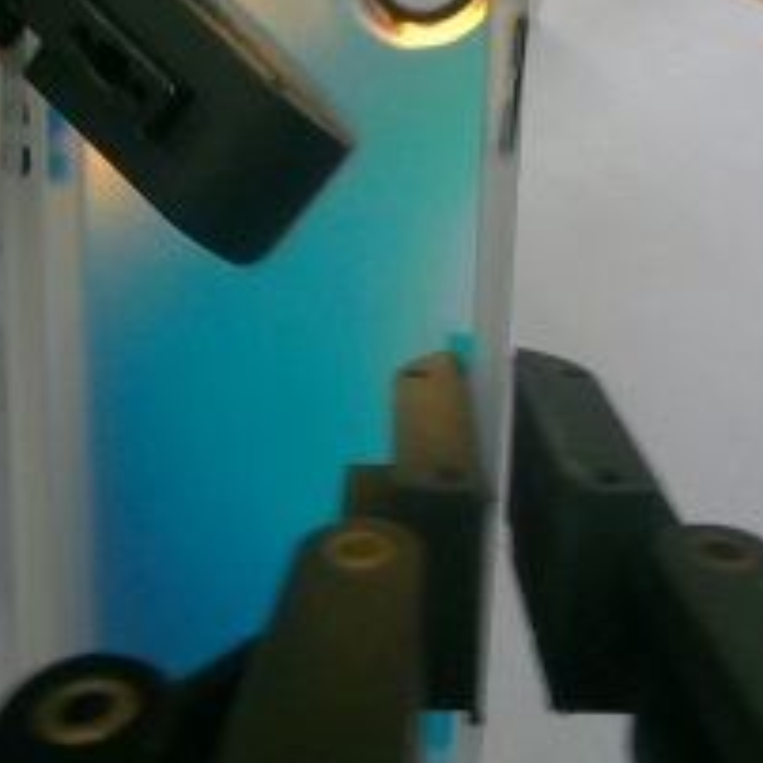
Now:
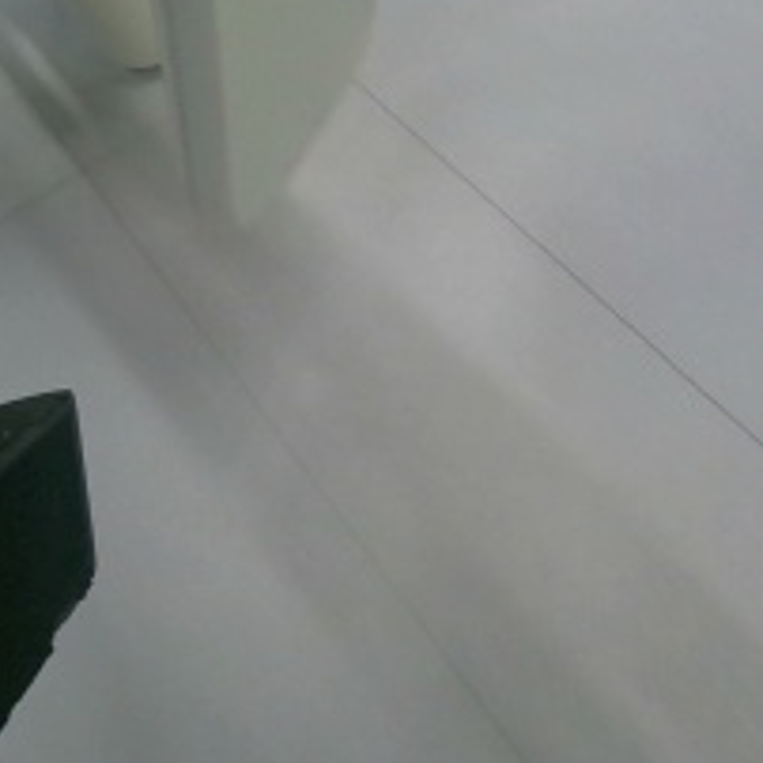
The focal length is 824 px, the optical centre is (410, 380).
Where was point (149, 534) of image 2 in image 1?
hidden
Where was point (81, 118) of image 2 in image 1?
out of view
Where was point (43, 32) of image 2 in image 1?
out of view
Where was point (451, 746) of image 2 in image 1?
out of view
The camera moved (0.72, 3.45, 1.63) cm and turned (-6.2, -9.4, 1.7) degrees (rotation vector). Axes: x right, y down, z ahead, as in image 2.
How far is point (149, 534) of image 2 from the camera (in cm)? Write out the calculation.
In image 1: hidden, so can't triangulate
Estimated depth: about 21.4 cm
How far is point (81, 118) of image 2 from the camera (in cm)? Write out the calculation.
In image 1: out of view, so can't triangulate
Estimated depth: about 29.4 cm
